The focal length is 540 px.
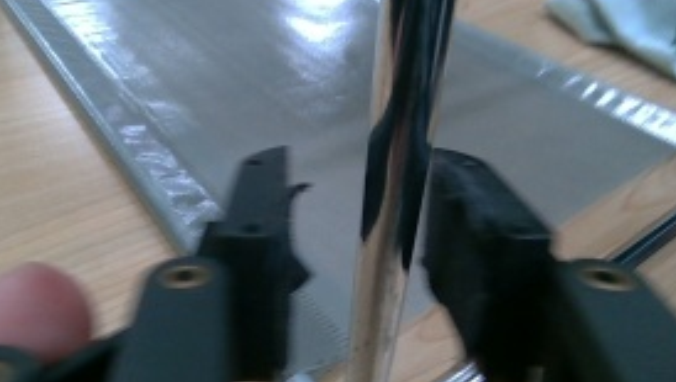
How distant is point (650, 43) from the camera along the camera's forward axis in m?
0.37

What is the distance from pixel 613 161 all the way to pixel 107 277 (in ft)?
0.80

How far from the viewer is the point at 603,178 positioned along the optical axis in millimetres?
265

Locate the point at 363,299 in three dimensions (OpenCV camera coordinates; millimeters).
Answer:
(5, 20, 98)

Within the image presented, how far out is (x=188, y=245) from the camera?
0.668 feet

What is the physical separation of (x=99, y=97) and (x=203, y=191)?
0.353 ft

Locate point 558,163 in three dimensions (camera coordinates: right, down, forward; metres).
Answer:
(0.109, -0.014, 0.272)

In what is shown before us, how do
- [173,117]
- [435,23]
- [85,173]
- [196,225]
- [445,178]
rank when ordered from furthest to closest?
[173,117] → [85,173] → [196,225] → [445,178] → [435,23]

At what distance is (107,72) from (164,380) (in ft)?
1.00

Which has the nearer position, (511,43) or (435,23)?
(435,23)

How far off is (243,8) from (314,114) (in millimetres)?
166

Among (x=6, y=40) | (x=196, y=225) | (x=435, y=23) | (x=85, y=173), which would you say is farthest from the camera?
(x=6, y=40)

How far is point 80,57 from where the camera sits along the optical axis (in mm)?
330

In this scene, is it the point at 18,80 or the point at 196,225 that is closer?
the point at 196,225

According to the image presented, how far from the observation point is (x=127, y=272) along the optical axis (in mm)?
197

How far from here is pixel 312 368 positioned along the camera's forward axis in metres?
0.17

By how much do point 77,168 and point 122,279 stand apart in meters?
0.08

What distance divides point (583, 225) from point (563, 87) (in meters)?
0.13

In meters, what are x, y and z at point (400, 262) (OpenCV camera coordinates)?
(0.011, 0.012, 0.093)

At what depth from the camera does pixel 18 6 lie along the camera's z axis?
37.6cm

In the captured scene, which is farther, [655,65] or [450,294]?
[655,65]

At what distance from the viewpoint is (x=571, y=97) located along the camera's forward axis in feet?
1.08

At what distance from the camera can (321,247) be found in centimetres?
21.4
